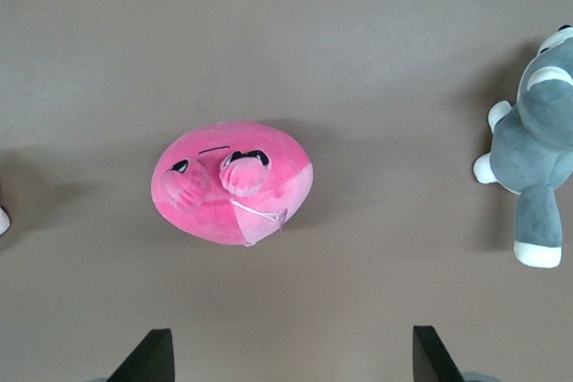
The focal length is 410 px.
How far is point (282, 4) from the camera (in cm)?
51.0
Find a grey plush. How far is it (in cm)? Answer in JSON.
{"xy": [559, 138], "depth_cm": 42.8}
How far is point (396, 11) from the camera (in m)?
0.51
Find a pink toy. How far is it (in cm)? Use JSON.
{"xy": [232, 197], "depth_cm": 41.9}
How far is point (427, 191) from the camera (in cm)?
56.9
